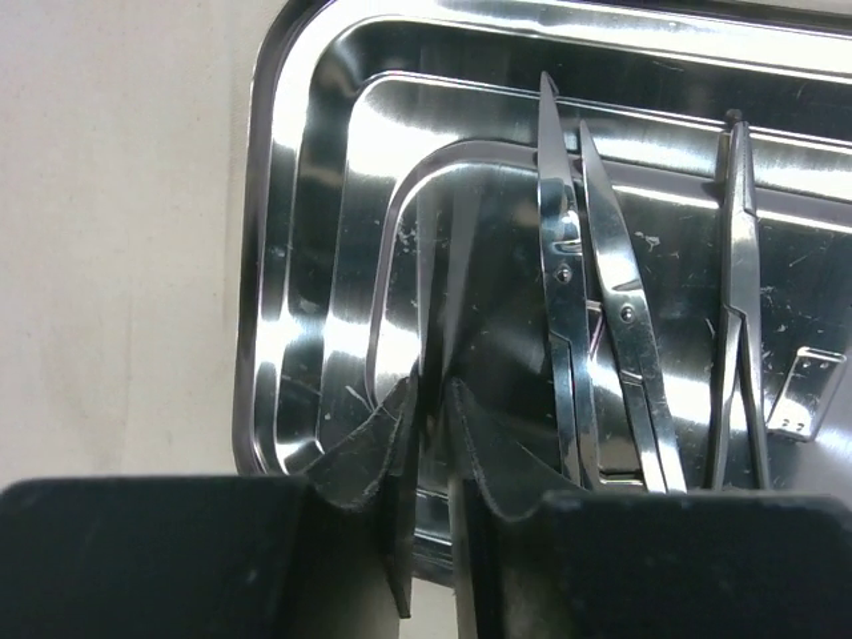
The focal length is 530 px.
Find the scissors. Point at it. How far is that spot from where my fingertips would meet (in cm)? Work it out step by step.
Where the fingertips would meet: pixel (431, 391), depth ≈ 14.9 cm
Scissors: pixel (563, 273), depth ≈ 13.3 cm
Ahead = object depth − fingertip depth = 13.3 − 14.9 = -1.6 cm
Right of the fingertips ≈ 3.4 cm
Down from the fingertips ≈ -3.2 cm
Distance = √(ahead² + right² + down²) = √((-1.6)² + 3.4² + (-3.2)²) = 4.9 cm
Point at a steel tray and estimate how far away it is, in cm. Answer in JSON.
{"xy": [394, 107], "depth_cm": 13.2}
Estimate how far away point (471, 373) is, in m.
0.146
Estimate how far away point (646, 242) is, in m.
0.128
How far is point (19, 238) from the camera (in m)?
0.167
